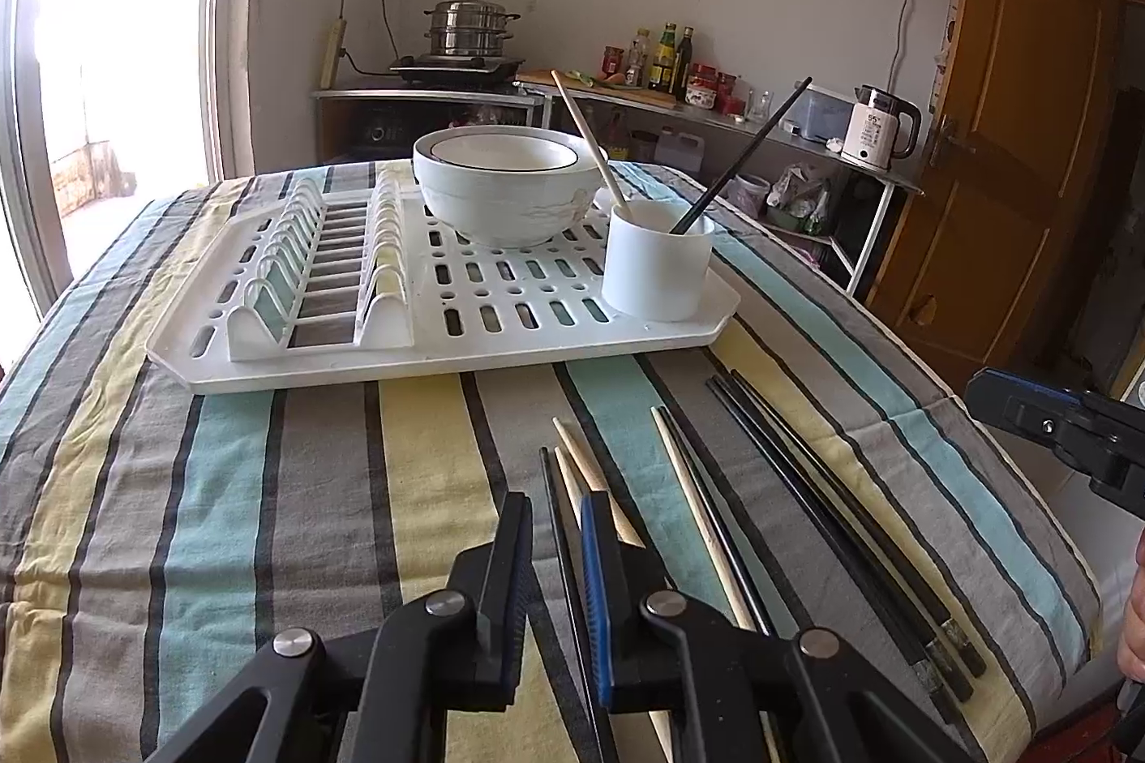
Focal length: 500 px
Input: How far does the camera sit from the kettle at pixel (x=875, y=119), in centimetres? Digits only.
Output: 102.9
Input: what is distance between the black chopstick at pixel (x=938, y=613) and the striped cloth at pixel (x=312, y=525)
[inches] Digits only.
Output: 11.6
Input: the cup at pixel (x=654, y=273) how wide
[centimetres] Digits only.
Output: 6.5
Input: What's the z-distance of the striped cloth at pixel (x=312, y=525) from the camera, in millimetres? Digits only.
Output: 182
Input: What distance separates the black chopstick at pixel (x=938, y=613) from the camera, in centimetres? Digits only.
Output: 17.1
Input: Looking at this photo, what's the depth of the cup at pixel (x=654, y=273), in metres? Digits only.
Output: 0.296
